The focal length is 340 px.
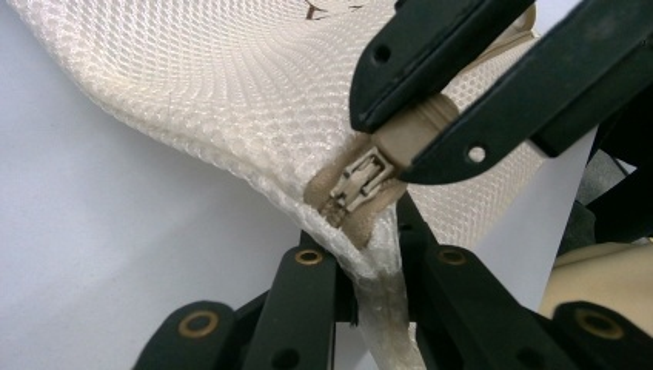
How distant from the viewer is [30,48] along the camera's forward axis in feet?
0.40

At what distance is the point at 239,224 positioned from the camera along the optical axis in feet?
0.38

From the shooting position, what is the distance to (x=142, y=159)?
116 mm

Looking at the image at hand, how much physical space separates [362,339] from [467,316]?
62 mm

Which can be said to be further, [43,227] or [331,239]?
[43,227]

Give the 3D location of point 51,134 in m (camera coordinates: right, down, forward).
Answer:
(-0.091, -0.017, 0.110)

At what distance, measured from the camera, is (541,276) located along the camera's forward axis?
149mm

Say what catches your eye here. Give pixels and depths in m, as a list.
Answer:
- zipper (358, 181): 0.058 m

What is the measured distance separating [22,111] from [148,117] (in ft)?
0.20

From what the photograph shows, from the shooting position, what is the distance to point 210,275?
4.15 inches

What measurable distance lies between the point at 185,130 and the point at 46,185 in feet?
0.20

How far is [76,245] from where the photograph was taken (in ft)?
0.32

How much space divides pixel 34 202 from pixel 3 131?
0.03m

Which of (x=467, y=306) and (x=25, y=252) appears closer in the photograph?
(x=467, y=306)

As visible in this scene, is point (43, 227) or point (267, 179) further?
point (43, 227)

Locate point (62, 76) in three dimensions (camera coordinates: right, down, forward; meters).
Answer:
(-0.097, -0.040, 0.121)

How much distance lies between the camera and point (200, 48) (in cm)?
12.8

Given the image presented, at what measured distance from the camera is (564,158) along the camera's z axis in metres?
0.20
